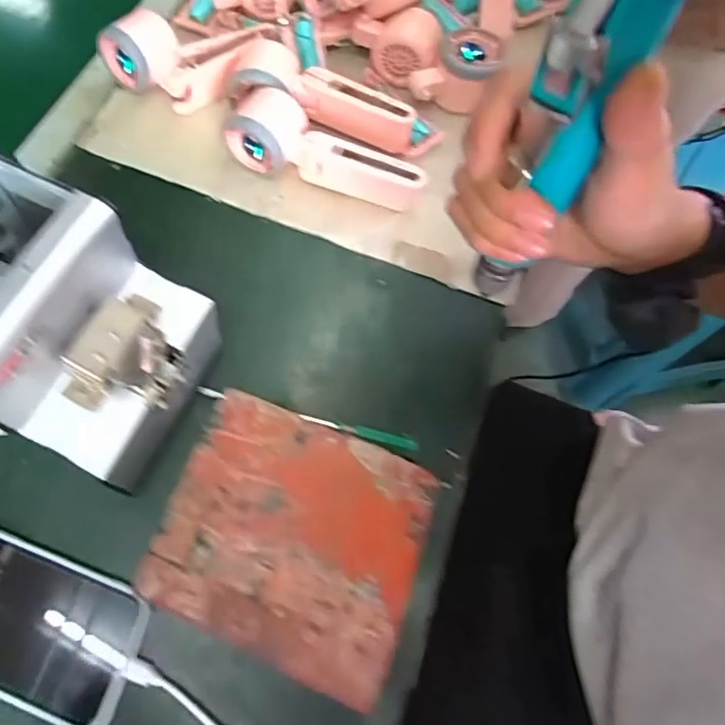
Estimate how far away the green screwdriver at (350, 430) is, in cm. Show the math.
Opposite edges: (198, 387), (418, 448)
Physical span across the view ≈ 15.9 cm
Span in the image = √((418 − 198)² + (448 − 387)²) = 228 px
Focal length ≈ 550 px
Distance from the camera = focal length × physical span / span in the image = 550 × 15.9 / 228 = 38.4 cm
